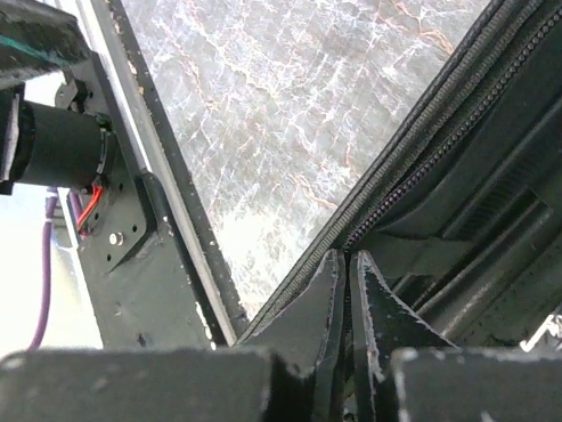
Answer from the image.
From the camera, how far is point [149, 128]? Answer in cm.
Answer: 41.1 cm
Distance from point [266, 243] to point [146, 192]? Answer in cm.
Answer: 13.1 cm
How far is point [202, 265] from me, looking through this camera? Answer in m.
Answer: 0.357 m
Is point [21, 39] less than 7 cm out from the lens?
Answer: no
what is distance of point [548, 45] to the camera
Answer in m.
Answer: 0.123 m
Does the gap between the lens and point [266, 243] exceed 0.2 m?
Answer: yes
